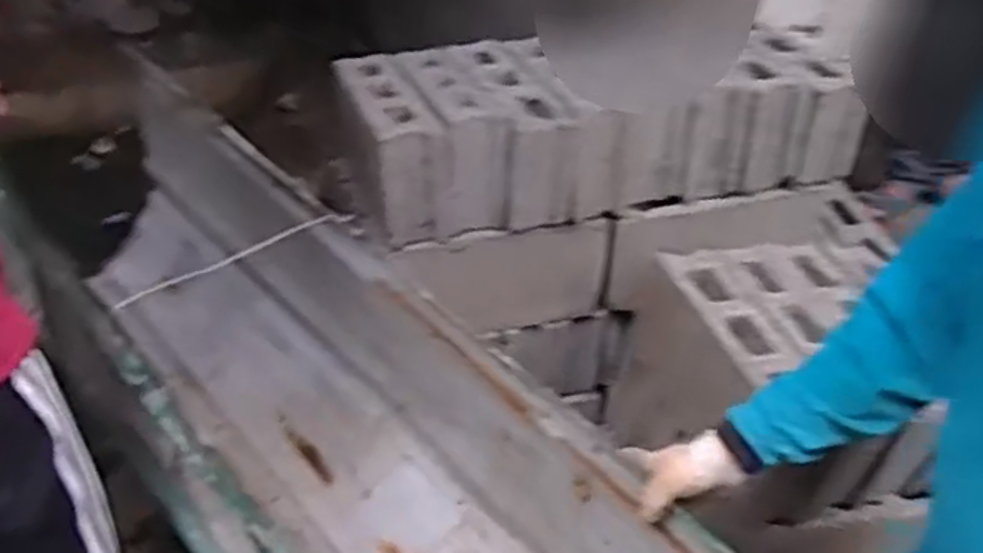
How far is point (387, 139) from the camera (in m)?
1.361
